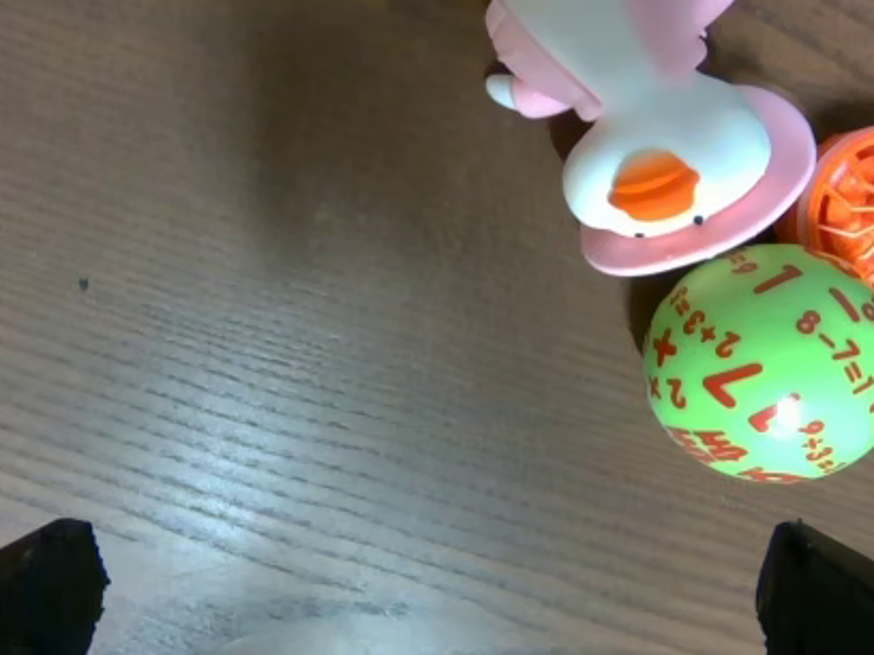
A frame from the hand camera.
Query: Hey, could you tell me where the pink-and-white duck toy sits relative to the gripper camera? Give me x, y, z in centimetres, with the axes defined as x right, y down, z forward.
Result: (6.6, -3.7, 16.7)
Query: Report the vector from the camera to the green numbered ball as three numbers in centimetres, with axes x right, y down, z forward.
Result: (8.5, 0.8, 16.6)
